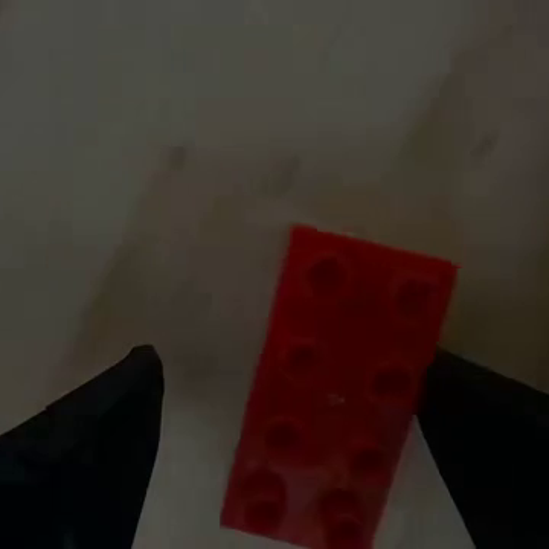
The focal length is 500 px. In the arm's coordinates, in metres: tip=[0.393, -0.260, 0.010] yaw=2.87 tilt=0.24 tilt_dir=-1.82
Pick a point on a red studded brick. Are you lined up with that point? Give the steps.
Red studded brick: at (343, 380)
Going straight down, the gripper lands at: (293, 364)
Gap right in the image ≈ 0.008 m
Gap up in the image ≈ 0.001 m
Image right, in the arm's axes = (cos(yaw), sin(yaw)) = (cos(2.87), sin(2.87)) = (-0.963, 0.268)
Image up, in the arm's axes = (-sin(yaw), cos(yaw)) = (-0.268, -0.963)
Move = gap right * image right + gap up * image up = 0.008 * (-0.963, 0.268) + 0.001 * (-0.268, -0.963) = (-0.008, 0.001) m
New position = tip + move = (0.393, -0.260) + (-0.008, 0.001) = (0.385, -0.259) m
Distance to move = sqrt((-0.008)^2 + 0.001^2) = 0.008 m
Lined up (within 0.02 m)? 0.008 < 0.02, so yes
